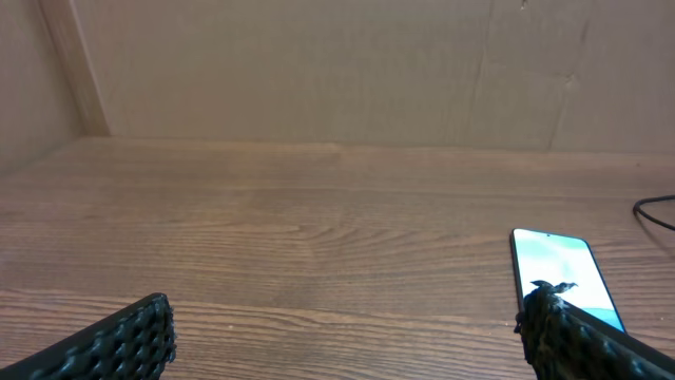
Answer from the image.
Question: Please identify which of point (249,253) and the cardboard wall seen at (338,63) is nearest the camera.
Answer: point (249,253)

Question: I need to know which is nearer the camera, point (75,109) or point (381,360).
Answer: point (381,360)

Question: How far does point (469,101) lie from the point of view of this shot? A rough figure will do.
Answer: about 572 mm

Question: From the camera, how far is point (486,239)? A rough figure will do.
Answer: about 386 mm

